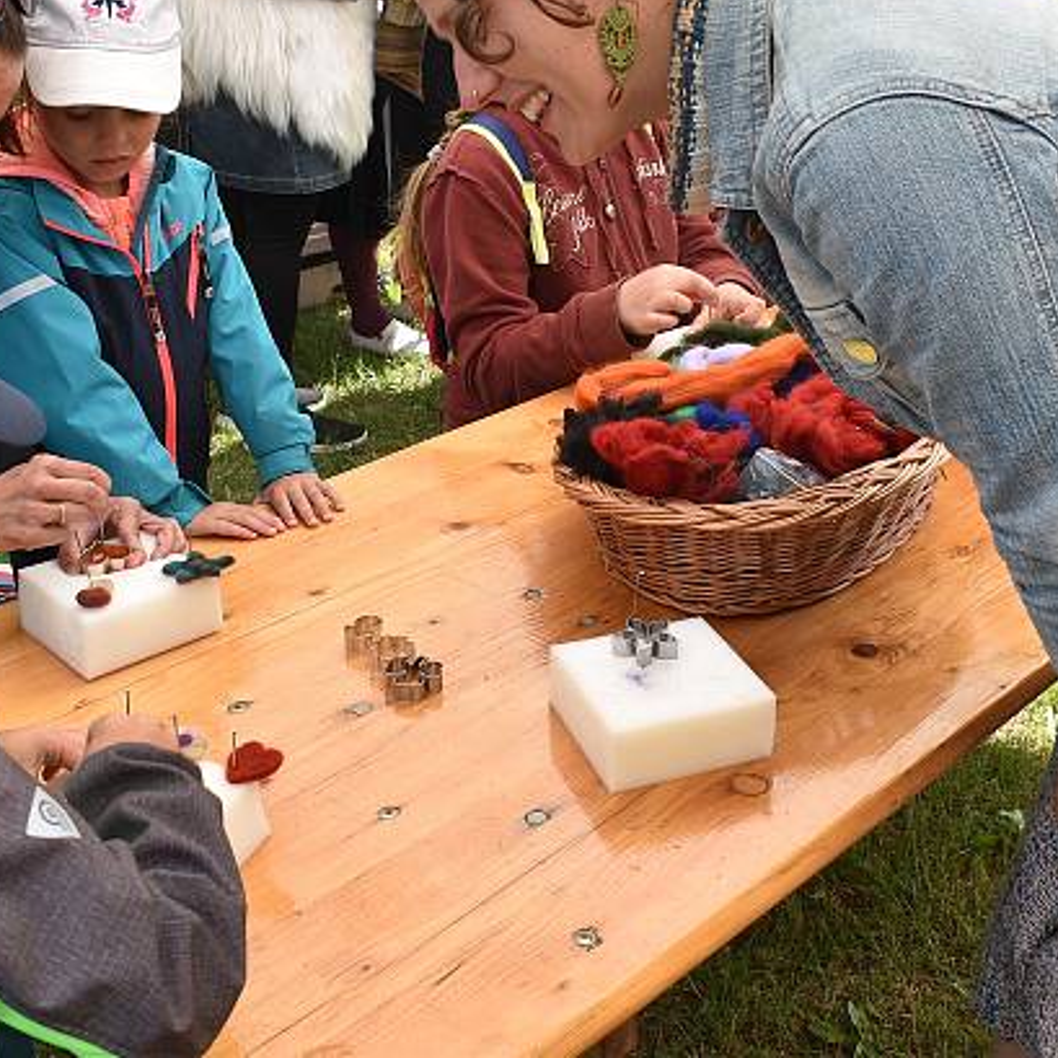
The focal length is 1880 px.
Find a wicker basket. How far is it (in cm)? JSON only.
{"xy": [759, 539], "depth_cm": 151.8}
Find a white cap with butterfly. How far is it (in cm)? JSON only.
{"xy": [104, 27], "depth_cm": 191.2}
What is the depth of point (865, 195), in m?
1.12
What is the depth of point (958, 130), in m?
1.12
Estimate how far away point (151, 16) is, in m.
1.96
